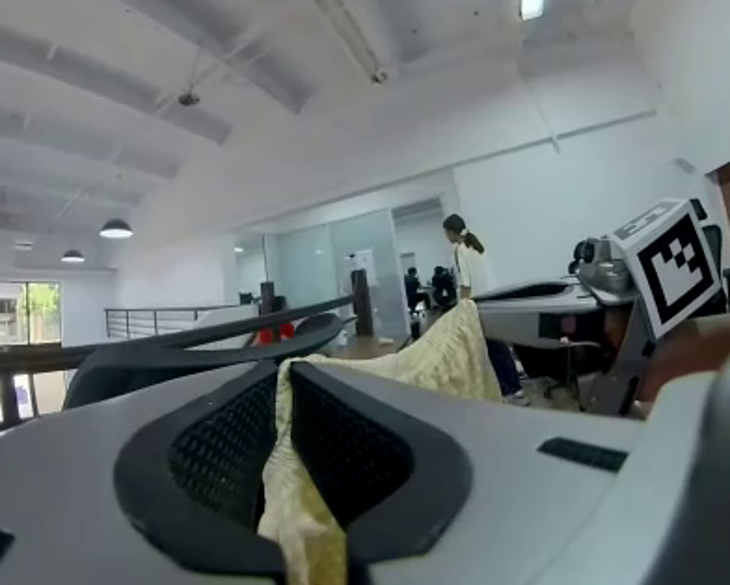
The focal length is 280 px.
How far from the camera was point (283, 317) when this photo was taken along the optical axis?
190.1cm

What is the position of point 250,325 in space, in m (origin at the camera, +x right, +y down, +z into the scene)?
(-0.664, 0.215, 1.600)

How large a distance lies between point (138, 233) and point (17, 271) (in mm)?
3334

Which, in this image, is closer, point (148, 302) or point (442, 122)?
point (442, 122)

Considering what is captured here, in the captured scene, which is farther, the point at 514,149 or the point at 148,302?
the point at 148,302

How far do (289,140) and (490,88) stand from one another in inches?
102.70

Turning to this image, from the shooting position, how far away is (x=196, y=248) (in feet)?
14.932

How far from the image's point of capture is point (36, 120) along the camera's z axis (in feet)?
5.358

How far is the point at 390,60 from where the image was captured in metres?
2.454

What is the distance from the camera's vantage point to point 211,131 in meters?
3.401

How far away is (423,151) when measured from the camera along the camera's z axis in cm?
290.3

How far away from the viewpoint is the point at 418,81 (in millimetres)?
2762

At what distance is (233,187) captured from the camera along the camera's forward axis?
383.8 centimetres

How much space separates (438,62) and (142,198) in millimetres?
6233

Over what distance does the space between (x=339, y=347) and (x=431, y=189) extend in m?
3.341

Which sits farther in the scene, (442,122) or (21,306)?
(21,306)

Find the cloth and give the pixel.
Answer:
(310,526)

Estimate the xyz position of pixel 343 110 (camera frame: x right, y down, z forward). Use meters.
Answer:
(-0.163, -2.270, 3.099)
